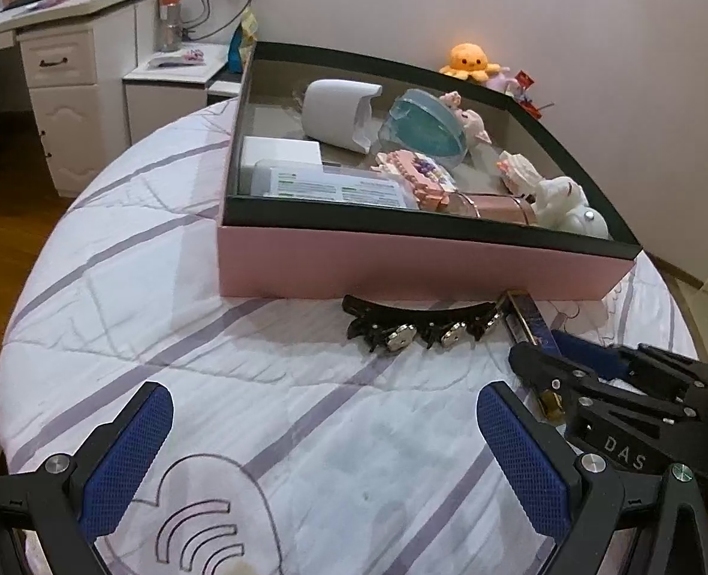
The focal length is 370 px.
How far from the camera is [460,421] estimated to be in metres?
0.156

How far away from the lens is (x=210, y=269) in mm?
171

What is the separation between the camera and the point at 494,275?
0.191 meters

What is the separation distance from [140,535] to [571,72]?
169.7cm

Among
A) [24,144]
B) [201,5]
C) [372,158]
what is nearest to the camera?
[372,158]

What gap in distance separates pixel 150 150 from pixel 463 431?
10.25 inches

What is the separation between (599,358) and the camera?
0.173 meters

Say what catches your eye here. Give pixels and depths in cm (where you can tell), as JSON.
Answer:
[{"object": "white desk", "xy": [31, 14]}, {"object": "see-through blue-green case", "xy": [427, 127]}, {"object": "quilt", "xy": [121, 244], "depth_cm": 16.4}, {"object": "flat paper pack", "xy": [331, 184], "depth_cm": 18.3}, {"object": "white cup", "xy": [337, 115], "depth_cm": 24.2}]

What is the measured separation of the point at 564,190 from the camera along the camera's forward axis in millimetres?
235

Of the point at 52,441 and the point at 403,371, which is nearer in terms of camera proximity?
the point at 52,441

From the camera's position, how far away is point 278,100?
296 mm

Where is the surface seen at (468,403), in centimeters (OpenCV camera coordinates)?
(5.5, 5.5, 16.3)

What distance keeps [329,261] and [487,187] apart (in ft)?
0.635

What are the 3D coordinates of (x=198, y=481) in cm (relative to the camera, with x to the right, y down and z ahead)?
(-5.5, 7.1, 11.1)

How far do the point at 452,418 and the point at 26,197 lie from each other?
5.173 feet

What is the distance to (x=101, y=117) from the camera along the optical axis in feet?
2.665

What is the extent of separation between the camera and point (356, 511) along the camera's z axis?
0.395 ft

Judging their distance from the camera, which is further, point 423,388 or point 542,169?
point 542,169
